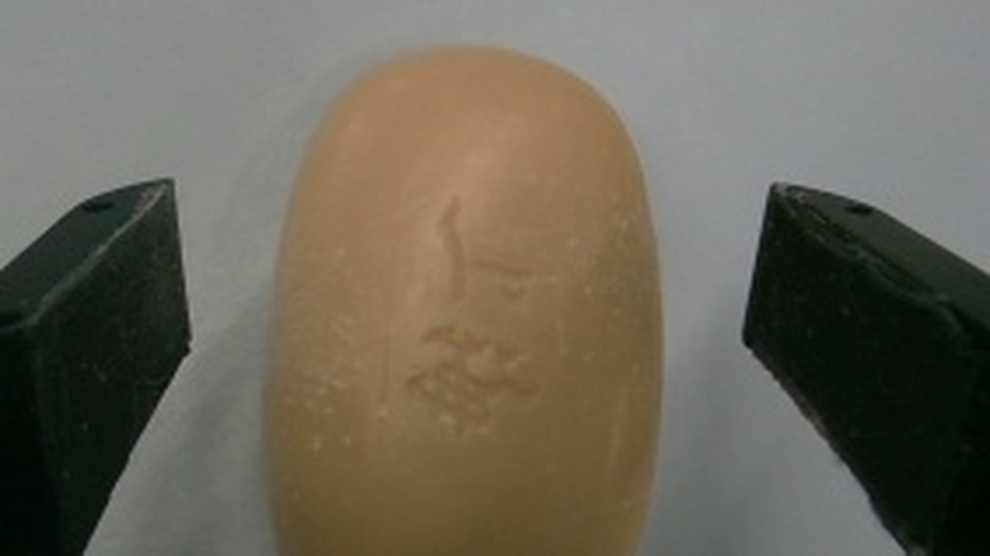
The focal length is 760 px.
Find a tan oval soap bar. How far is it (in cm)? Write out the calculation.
Pixel: (463, 393)
Edges: (274, 354), (659, 354)
Apparent size = 659 − 274 = 385 px
Real size ≈ 5.6 cm
Distance from the camera = focal length × real size ÷ apparent size = 760 × 5.6 ÷ 385 = 11.1 cm
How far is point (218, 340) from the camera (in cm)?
12.9
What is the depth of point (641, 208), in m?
0.120
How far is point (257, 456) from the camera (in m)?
0.124
